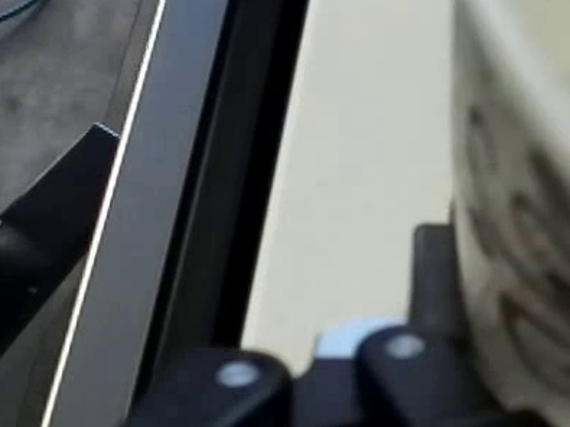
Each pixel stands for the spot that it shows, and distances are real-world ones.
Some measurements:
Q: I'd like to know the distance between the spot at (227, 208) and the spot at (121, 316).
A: about 3.6 centimeters
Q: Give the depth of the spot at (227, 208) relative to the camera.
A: about 26.8 centimeters
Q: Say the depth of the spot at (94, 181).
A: about 99.7 centimeters
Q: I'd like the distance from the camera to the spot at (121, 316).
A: about 25.6 centimeters
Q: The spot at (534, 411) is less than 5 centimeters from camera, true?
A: no
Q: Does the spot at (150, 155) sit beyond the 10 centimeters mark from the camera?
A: yes
